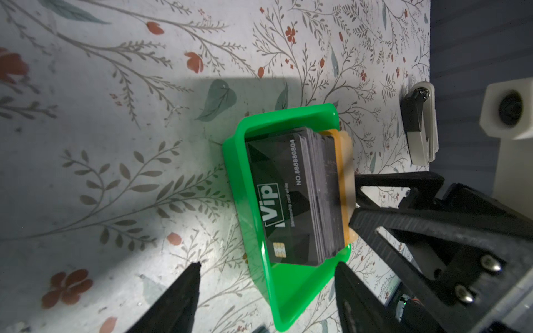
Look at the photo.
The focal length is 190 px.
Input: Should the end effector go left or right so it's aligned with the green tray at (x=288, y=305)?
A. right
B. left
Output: A
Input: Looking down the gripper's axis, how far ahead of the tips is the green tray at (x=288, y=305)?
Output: 0.7 in.
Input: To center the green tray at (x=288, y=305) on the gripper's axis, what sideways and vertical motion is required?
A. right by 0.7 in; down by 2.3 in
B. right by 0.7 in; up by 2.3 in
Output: A
